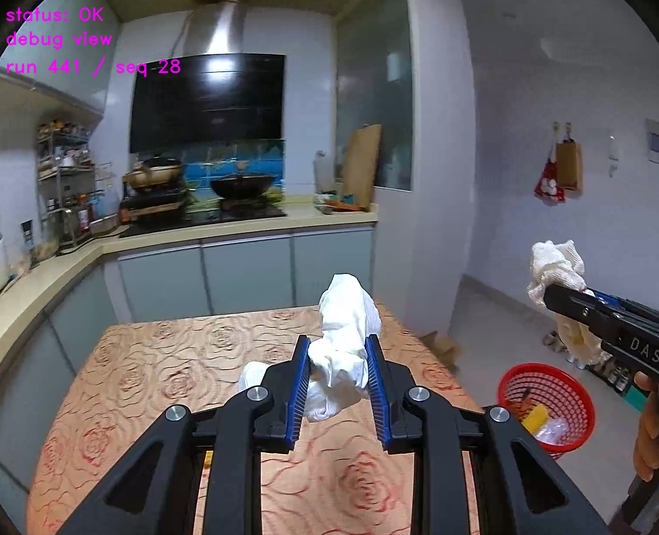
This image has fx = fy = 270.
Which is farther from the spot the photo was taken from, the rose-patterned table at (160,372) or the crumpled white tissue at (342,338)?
The rose-patterned table.

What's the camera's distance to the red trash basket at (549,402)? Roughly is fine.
34 cm.

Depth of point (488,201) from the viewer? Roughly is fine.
203 cm.

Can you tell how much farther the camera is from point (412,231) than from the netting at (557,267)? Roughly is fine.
85 cm.

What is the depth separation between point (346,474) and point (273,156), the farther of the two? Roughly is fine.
123 cm.

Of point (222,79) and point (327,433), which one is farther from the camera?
Point (222,79).

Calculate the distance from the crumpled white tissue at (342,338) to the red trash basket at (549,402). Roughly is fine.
54 cm.

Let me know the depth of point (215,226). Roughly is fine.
95 cm.

